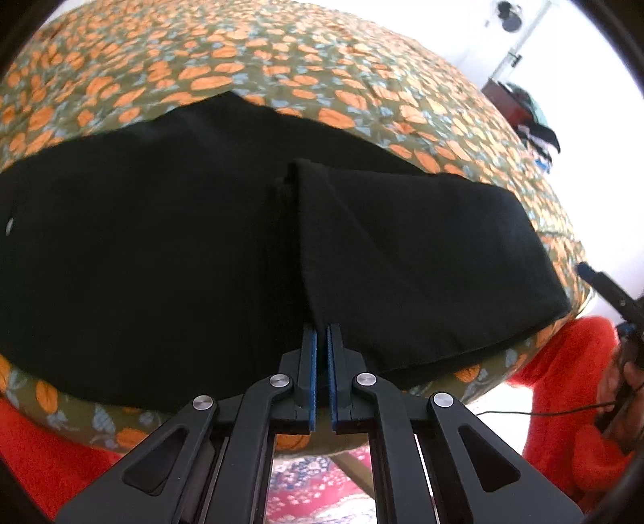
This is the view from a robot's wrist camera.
- pixel 328,186 farther than pixel 284,363 by: 8.2 cm
- lens-to-pixel 156,102 distance: 19.6 cm
- pixel 399,147 distance from pixel 328,186: 14.1 cm
